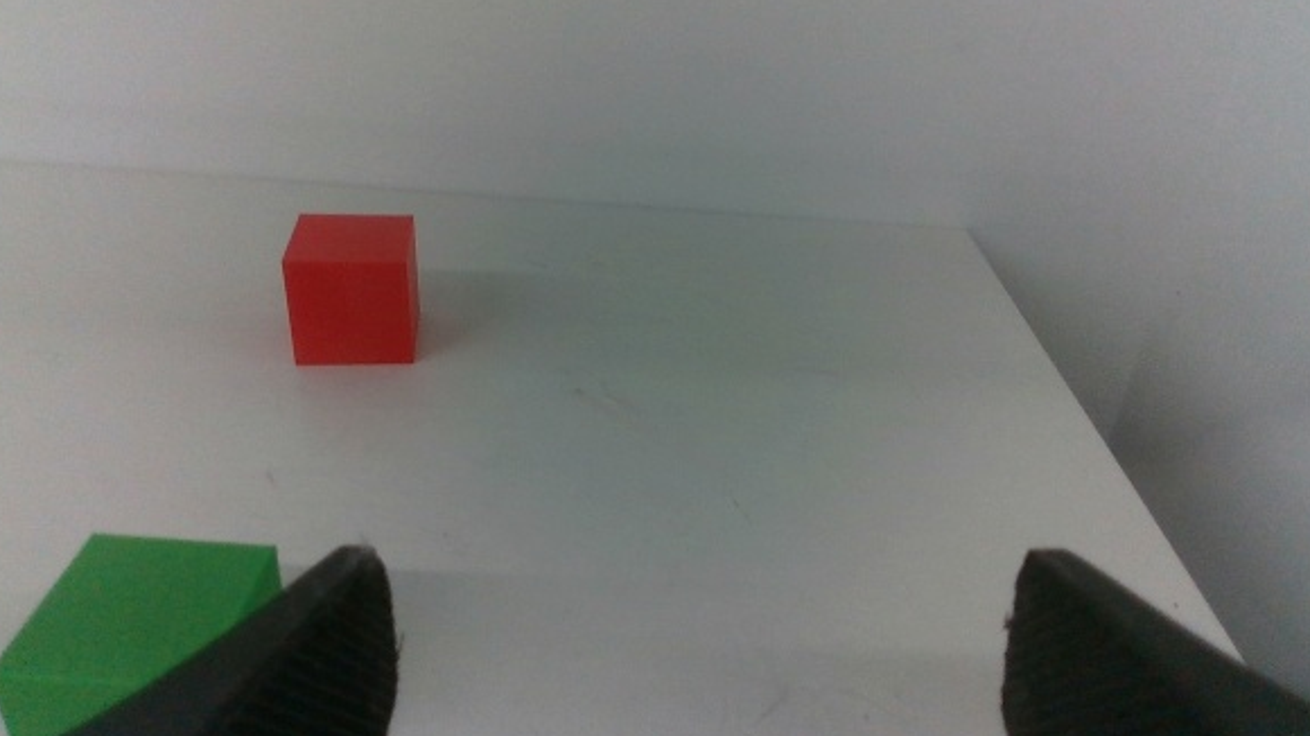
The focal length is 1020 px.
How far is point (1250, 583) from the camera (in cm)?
56.0
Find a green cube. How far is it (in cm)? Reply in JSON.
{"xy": [147, 594], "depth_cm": 26.7}
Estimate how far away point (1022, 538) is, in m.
0.399
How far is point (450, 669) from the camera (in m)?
0.316
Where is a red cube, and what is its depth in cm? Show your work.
Position in the image: (348, 263)
Endpoints: (349, 216), (353, 363)
Apparent size = √((353 - 349)² + (363 - 216)²) = 147 px
Actual size ≈ 6.6 cm
Depth = focal length × actual size / apparent size = 1020 × 6.6 / 147 = 45.8 cm
